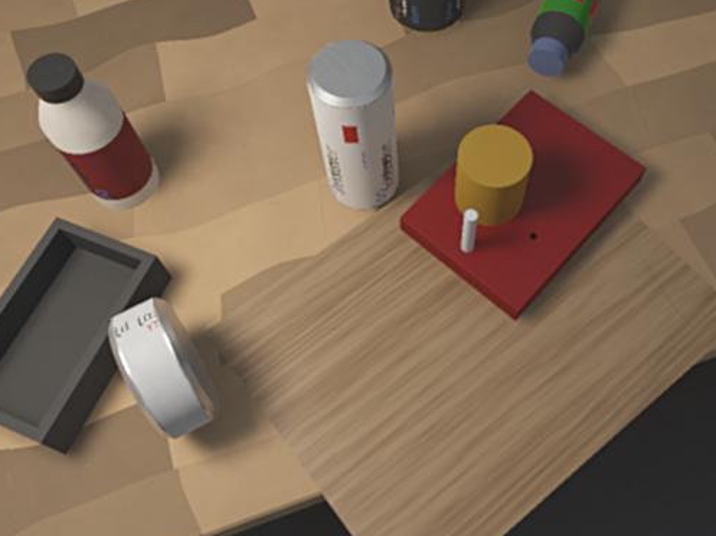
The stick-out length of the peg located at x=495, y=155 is 54 mm.
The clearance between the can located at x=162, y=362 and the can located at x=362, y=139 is 142 mm.
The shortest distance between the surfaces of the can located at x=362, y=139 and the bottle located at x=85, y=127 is 133 mm.
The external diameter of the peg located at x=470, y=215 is 8 mm.
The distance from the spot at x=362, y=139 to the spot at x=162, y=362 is 183 mm.
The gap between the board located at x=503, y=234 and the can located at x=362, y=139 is 22 mm.
